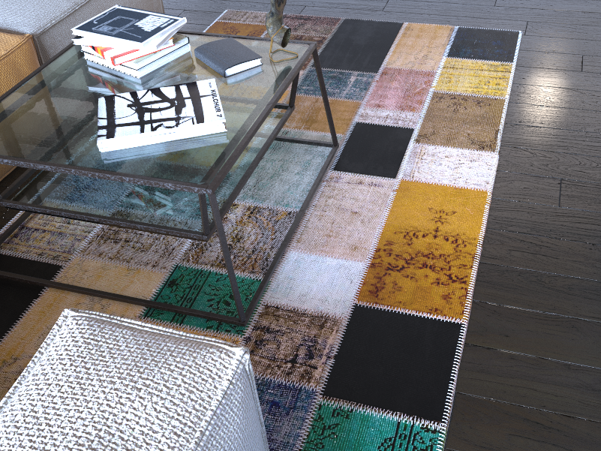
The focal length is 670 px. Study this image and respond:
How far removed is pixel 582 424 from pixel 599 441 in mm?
49

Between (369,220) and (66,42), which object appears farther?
(66,42)

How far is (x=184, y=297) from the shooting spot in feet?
5.84

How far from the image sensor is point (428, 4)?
3.22 metres

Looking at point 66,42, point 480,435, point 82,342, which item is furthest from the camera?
point 66,42

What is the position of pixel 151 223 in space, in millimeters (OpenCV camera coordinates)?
(-385, -5, 1735)

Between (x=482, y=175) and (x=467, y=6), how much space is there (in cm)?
140

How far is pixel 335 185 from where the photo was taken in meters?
2.12

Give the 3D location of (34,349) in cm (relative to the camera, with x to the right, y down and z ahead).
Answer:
(-67, 31, 168)

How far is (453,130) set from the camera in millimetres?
2326

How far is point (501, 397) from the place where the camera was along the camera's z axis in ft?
4.82

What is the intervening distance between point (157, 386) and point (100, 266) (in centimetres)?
123

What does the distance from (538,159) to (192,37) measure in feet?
3.85

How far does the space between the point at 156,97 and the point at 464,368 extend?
103 centimetres

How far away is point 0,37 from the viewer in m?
2.30

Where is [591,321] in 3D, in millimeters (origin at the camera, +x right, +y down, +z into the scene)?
(723, 238, 1619)

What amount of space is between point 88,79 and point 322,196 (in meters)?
0.76

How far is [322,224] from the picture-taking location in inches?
77.8

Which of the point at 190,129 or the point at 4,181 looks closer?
the point at 190,129

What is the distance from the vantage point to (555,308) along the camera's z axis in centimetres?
166

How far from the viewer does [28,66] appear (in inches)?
90.6

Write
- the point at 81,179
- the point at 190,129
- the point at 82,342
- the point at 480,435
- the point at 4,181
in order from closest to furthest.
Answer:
1. the point at 82,342
2. the point at 480,435
3. the point at 190,129
4. the point at 81,179
5. the point at 4,181
